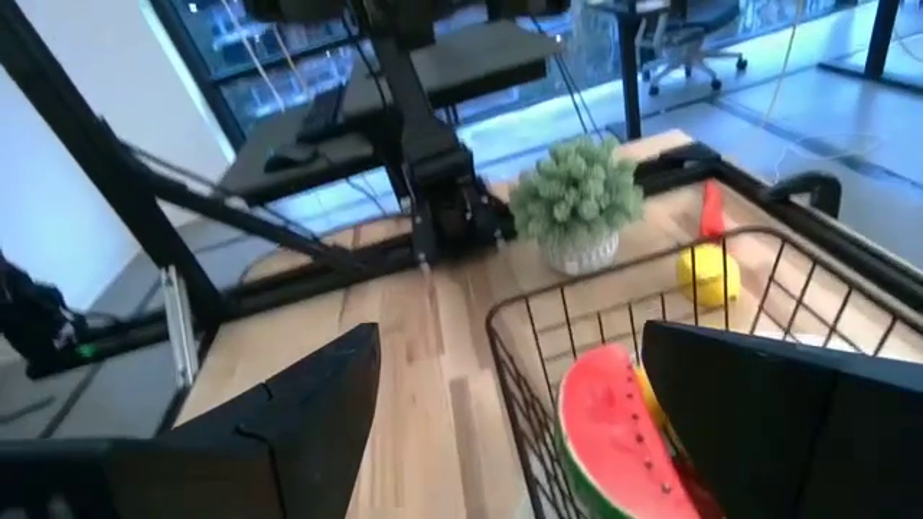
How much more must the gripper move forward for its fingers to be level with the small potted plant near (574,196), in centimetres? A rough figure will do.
Around 37 centimetres forward.

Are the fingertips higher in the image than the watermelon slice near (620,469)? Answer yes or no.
Yes.

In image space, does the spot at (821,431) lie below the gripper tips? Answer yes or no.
Yes.

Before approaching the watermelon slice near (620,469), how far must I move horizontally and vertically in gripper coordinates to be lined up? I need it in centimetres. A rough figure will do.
The gripper should go 8 centimetres right and 16 centimetres down.

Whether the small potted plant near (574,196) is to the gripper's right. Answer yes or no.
Yes

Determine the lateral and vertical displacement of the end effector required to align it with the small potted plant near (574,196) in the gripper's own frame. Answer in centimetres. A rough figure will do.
Shift 9 centimetres right and 5 centimetres down.

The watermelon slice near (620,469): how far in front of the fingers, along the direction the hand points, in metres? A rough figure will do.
0.12 metres along the approach axis.

